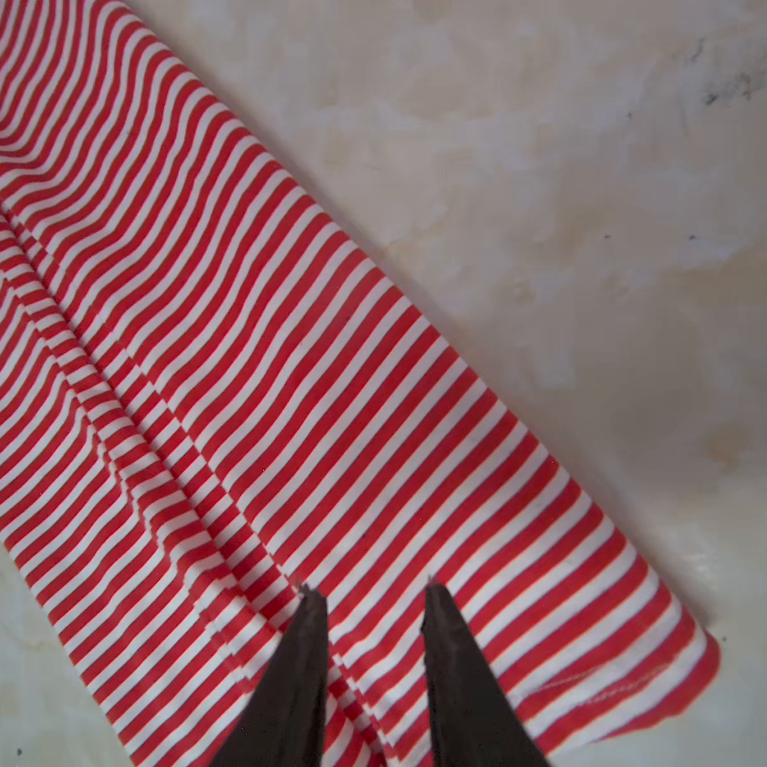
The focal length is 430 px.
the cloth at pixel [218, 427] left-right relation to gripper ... left
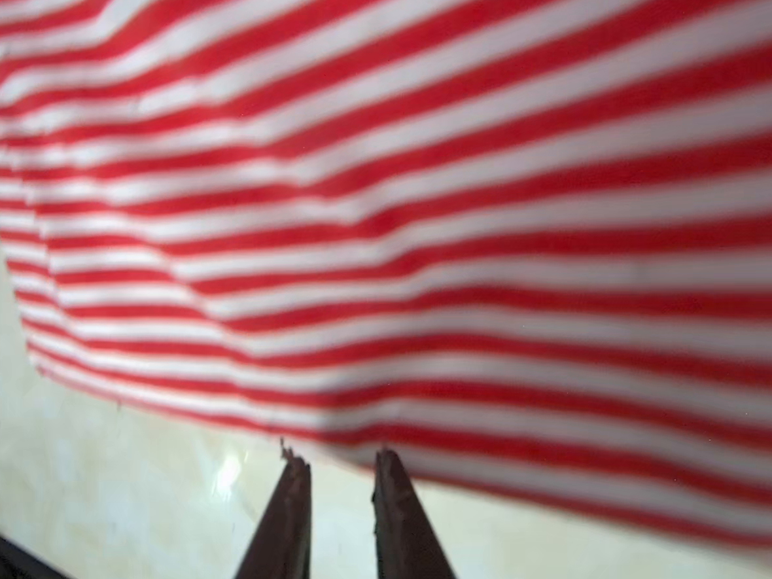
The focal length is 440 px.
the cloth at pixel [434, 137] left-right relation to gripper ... right
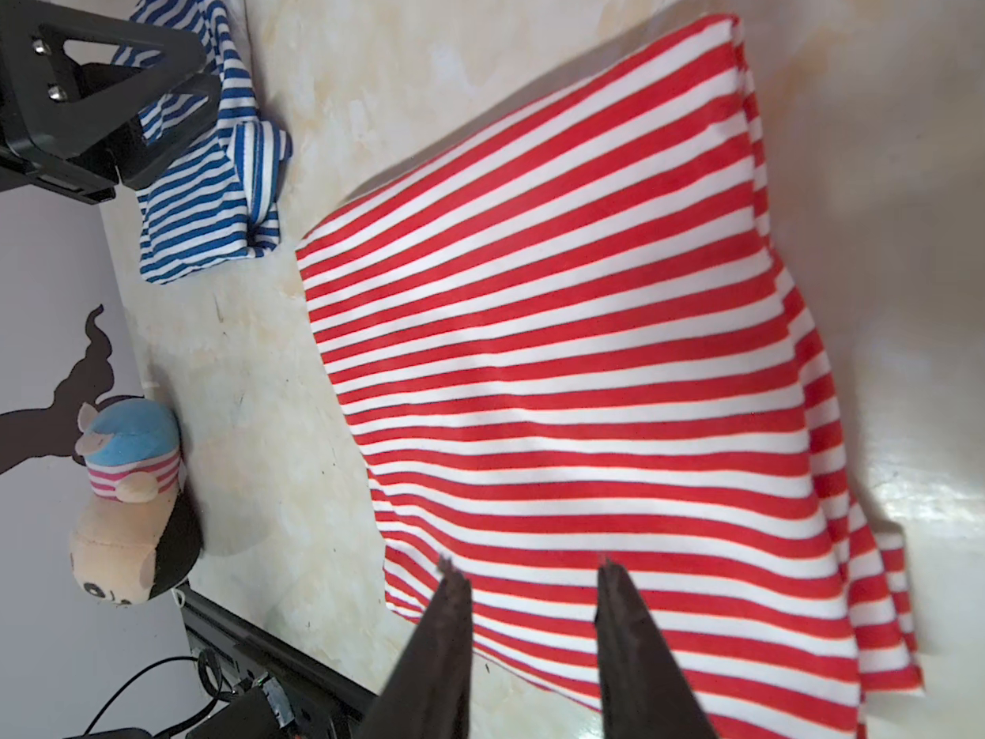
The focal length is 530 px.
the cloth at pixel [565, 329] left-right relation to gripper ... right
